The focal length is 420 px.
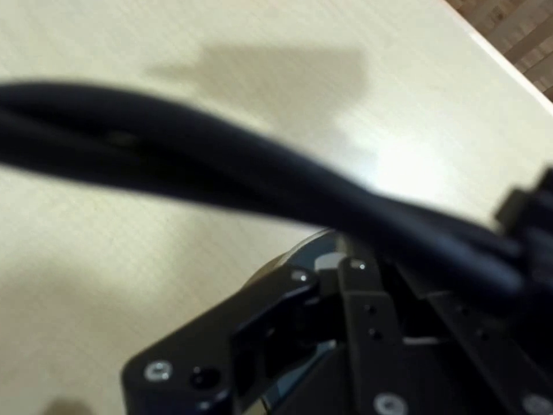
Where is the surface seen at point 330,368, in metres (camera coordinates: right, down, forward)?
(0.011, 0.034, 0.089)

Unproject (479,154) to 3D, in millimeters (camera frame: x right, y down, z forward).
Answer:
(223, -59, 458)

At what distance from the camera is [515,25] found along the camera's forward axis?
73.7 cm

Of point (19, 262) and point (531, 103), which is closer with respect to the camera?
point (19, 262)

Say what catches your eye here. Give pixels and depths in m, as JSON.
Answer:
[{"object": "plate", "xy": [315, 250], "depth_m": 0.349}]

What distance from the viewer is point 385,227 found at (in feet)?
0.33

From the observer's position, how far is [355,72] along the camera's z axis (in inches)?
17.57

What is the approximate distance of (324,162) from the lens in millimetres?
406

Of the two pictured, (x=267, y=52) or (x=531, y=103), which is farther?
(x=531, y=103)

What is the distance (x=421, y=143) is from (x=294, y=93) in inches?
5.72

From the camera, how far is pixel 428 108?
0.46 meters

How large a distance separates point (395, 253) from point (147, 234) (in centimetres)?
27.6

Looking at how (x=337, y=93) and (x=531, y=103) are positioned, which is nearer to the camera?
(x=337, y=93)

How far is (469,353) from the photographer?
0.277 feet

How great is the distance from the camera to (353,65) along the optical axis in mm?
448

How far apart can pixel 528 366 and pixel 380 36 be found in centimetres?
45.5

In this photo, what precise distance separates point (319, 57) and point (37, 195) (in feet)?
0.96

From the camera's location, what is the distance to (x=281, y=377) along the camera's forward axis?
11.5 cm
